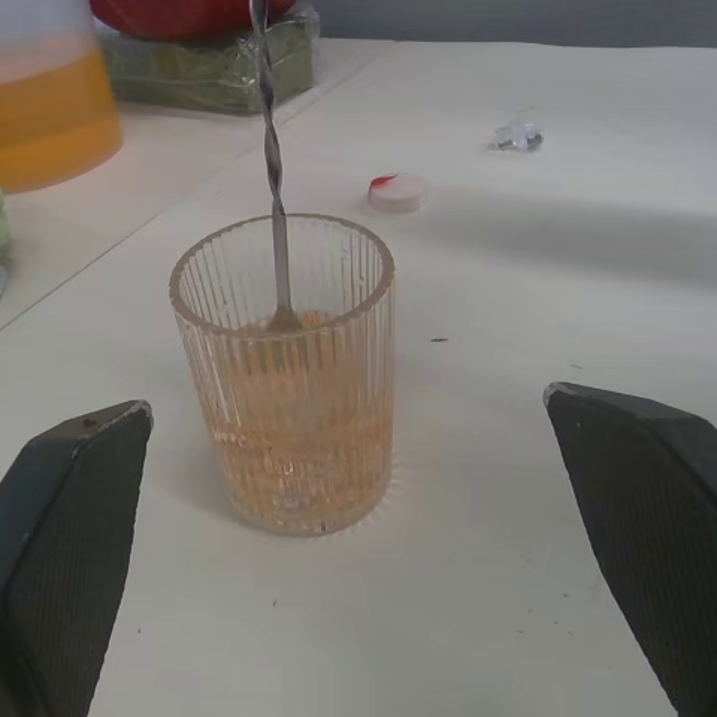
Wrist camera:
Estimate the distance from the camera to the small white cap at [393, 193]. The small white cap at [393, 193] sits about 384mm away.
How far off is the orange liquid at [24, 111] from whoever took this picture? That's 439mm.
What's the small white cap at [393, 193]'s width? Around 38mm, I'd say.
